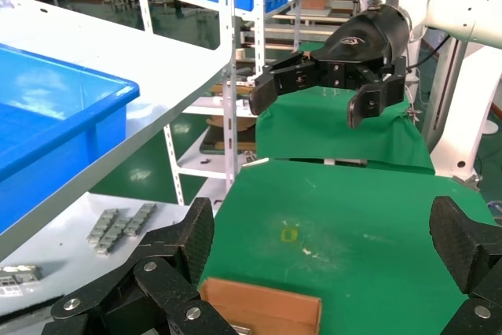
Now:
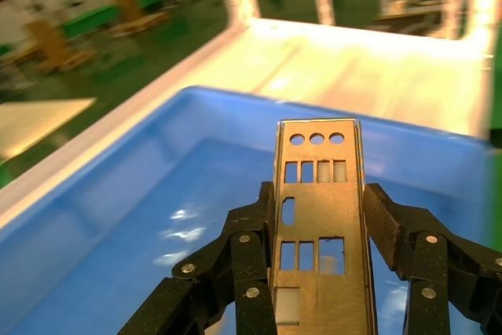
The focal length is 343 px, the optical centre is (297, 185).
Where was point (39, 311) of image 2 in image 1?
out of view
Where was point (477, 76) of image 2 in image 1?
[206, 72]
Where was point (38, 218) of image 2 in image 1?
out of view
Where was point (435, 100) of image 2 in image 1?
[161, 81]
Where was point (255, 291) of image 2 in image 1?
on the gripper
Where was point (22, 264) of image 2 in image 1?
out of view
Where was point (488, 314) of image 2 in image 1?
on the gripper
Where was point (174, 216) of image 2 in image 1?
out of view
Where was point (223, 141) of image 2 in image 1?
out of view
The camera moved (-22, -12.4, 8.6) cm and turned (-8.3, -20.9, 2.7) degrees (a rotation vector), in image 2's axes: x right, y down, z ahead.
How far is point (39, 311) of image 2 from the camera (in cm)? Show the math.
In image 1: out of view, so can't triangulate
Depth ~ 32.3 cm
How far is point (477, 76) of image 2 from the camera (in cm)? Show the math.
In image 1: (206, 72)
Lens distortion: small
With the camera's turn undone = (206, 72) rotated by (8.3, 20.9, -2.7) degrees = (325, 20)
Disparity in x = 325 - 477 = -152 px
Pixels from centre = 325 - 297 = 28 px
Depth = (focal length * move right - pixels from centre * move ahead) / disparity = (343 * (-22) - 28 * 8.6) / (-152) = (-7546 - 240.8) / (-152) = -7786.8 / (-152) = 51.2 cm
